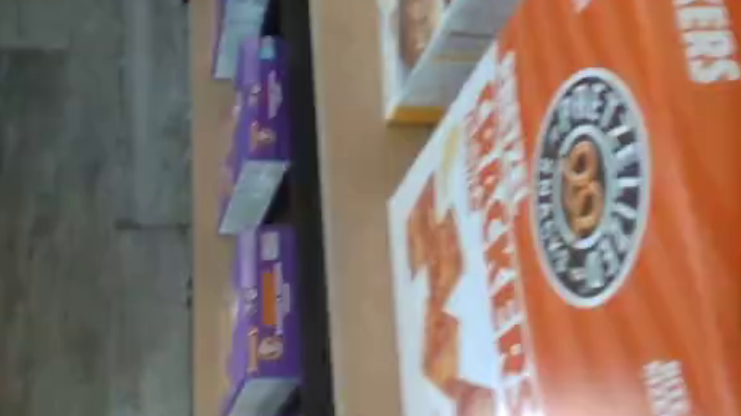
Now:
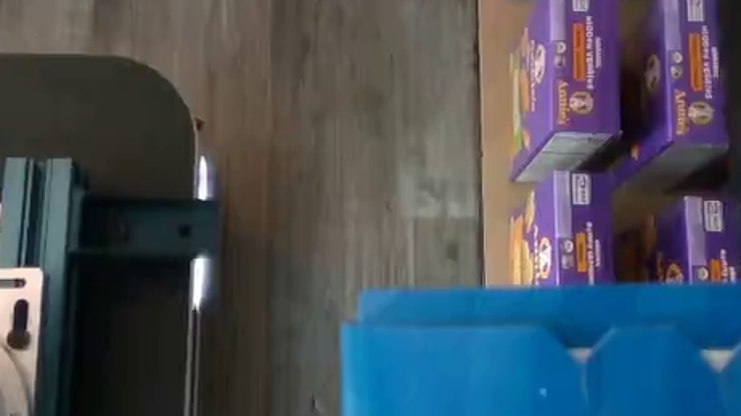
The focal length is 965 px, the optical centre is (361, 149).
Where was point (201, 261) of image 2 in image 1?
out of view
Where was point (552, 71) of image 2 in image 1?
[244, 318]
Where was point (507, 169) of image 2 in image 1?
[216, 411]
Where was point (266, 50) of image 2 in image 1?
out of view
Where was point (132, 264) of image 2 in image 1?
out of view
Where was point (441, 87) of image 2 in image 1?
[159, 325]
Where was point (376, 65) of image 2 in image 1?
[92, 305]
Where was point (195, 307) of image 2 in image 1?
out of view
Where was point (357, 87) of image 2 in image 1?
[71, 329]
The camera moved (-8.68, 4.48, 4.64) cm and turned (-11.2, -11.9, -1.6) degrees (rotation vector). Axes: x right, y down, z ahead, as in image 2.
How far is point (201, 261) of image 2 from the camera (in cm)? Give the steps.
Match in image 1: out of view, so can't triangulate
Depth ≈ 68.5 cm
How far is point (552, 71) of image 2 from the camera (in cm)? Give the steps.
Match in image 1: (244, 318)
Lens distortion: small
With the camera's turn undone = (244, 318) rotated by (11.2, 11.9, 1.6) degrees = (444, 126)
Parallax in x = 444 - 552 = -108 px
Pixels from centre = 444 - 361 = 83 px
Depth = (focal length * move right - pixels from centre * move ahead) / parallax = (965 * (-8.68) - 83 * 4.64) / (-108) = (-8376.2 - 385.12) / (-108) = -8761.32 / (-108) = 81.1 cm
